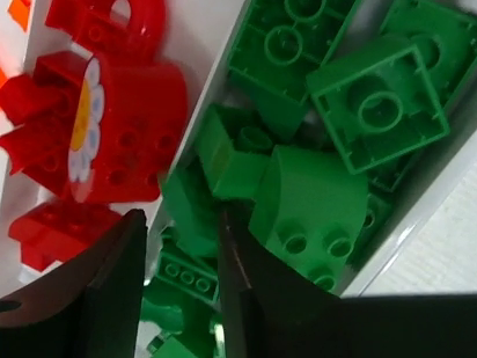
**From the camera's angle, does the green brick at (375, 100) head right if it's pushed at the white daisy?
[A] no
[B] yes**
[A] no

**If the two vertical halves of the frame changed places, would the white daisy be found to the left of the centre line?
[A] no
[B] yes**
[A] no

